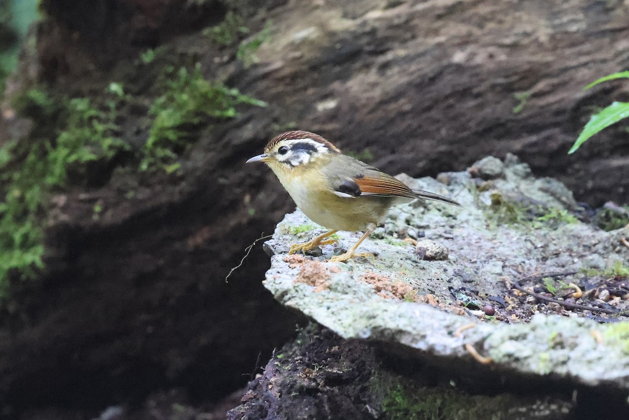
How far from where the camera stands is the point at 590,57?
4641mm

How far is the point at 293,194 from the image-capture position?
11.1 ft

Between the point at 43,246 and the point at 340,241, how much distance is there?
3170mm

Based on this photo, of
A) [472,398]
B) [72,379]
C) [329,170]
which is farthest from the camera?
[72,379]

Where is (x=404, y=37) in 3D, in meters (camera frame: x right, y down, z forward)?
(0.85, -1.62, 4.88)

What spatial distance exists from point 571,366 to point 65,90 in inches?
212

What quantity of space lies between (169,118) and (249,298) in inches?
76.3

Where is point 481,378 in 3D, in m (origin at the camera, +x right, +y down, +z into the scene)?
(0.67, 0.67, 2.06)

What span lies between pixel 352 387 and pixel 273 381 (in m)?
0.51

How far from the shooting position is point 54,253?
506cm

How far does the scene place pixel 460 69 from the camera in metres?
4.82

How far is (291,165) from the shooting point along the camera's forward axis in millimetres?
3438

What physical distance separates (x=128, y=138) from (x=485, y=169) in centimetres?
342

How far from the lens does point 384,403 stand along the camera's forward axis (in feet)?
8.13

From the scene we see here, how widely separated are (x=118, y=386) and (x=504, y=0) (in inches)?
229

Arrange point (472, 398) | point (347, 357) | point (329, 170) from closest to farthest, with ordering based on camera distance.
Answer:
point (472, 398) < point (347, 357) < point (329, 170)

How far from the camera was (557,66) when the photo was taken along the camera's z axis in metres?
4.72

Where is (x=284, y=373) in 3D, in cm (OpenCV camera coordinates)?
(-17, 93, 295)

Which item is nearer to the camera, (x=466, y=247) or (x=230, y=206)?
(x=466, y=247)

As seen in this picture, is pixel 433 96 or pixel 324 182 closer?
pixel 324 182

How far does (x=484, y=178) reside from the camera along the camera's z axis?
4.73 metres

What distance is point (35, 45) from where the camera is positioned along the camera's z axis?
18.1 feet

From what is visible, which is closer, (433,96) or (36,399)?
(433,96)
